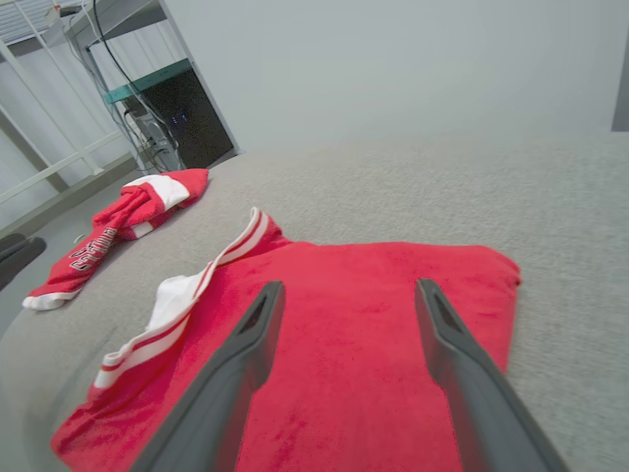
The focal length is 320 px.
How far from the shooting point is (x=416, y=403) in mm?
122

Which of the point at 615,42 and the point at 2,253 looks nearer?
the point at 2,253

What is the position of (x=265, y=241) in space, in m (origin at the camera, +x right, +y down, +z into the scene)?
(-0.036, 0.004, 0.248)

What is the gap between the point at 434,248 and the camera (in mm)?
176

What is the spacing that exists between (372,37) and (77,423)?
25.84 inches

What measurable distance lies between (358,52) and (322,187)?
16.12 inches

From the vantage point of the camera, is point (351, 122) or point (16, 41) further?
point (16, 41)

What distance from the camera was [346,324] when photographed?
0.159 m

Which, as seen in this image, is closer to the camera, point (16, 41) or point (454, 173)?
point (454, 173)

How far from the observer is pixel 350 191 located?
322mm

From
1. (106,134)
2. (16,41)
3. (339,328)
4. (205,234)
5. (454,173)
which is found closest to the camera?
(339,328)

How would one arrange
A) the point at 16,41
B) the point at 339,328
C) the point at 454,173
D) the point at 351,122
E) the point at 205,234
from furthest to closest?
the point at 16,41, the point at 351,122, the point at 205,234, the point at 454,173, the point at 339,328

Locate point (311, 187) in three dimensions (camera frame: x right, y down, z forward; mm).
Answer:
(-3, -53, 358)

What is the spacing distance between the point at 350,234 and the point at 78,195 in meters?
1.964

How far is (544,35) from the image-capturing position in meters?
0.429

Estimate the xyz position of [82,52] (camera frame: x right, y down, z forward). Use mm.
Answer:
(-765, -606, 1106)

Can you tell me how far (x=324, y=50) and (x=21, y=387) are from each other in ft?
2.231

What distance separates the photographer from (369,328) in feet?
0.502

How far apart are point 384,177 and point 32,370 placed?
365 millimetres

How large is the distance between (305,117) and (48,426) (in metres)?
0.721

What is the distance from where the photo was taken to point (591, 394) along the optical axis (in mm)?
120

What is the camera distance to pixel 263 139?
36.83 inches

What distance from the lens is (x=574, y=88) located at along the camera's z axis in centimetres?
44.6
